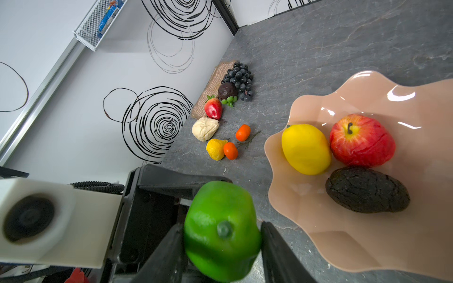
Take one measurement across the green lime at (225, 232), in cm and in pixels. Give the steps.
Physical size ~ 4.1 cm
Edges: (187, 214), (260, 249)
Apparent size = sqrt((260 - 187)**2 + (249 - 214)**2) = 81 px
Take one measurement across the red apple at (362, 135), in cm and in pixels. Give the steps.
Physical size ~ 6.2 cm
Edges: (360, 165), (365, 116)
Apparent size = sqrt((365 - 360)**2 + (165 - 116)**2) = 49 px
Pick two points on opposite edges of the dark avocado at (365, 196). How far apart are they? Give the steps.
Physical size ~ 5.2 cm
Edges: (361, 212), (374, 170)
Apparent size = sqrt((374 - 361)**2 + (212 - 170)**2) = 44 px
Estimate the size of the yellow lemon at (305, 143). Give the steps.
Physical size ~ 7.5 cm
Edges: (303, 124), (309, 175)
Apparent size = sqrt((309 - 303)**2 + (175 - 124)**2) = 51 px
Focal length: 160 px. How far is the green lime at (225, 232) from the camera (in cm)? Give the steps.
Depth = focal length * physical size / apparent size = 160 * 4.1 / 81 = 8.1 cm
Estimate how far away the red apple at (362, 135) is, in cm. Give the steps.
Depth = focal length * physical size / apparent size = 160 * 6.2 / 49 = 20.2 cm
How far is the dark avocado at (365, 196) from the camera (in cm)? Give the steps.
Depth = focal length * physical size / apparent size = 160 * 5.2 / 44 = 18.9 cm
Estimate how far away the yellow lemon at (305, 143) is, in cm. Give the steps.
Depth = focal length * physical size / apparent size = 160 * 7.5 / 51 = 23.5 cm
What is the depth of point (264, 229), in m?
0.086
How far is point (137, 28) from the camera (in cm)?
55.4
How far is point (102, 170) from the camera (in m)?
0.594
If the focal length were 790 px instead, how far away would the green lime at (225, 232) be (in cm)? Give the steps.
Depth = focal length * physical size / apparent size = 790 * 4.1 / 81 = 40.0 cm
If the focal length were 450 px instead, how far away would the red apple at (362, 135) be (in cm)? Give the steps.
Depth = focal length * physical size / apparent size = 450 * 6.2 / 49 = 56.9 cm
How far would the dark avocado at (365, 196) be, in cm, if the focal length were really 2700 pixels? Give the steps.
Depth = focal length * physical size / apparent size = 2700 * 5.2 / 44 = 319.1 cm
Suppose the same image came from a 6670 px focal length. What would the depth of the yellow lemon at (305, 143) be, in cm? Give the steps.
Depth = focal length * physical size / apparent size = 6670 * 7.5 / 51 = 980.9 cm
